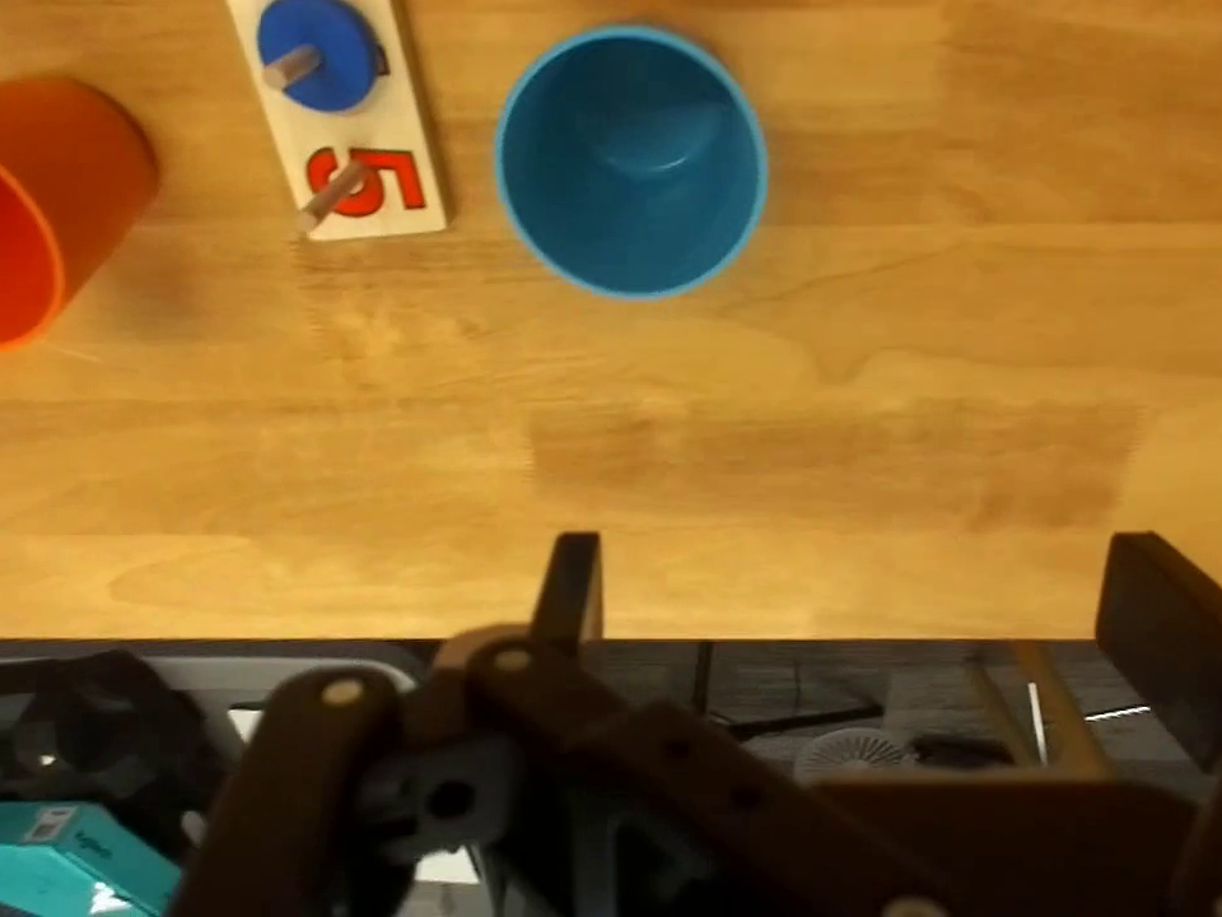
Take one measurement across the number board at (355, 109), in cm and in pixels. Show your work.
Physical size ≈ 5.6 cm
Endpoints: (270, 129), (419, 95)
Size in the image = √((419 - 270)² + (129 - 95)²) = 153 px
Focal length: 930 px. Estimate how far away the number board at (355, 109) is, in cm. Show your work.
Depth = focal length · physical size / size in the image = 930 · 5.6 / 153 = 34.0 cm
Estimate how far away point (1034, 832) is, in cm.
8.8
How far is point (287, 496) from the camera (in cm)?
44.1
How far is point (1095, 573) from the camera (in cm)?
46.1
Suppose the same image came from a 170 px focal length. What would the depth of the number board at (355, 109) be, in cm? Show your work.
Depth = focal length · physical size / size in the image = 170 · 5.6 / 153 = 6.2 cm
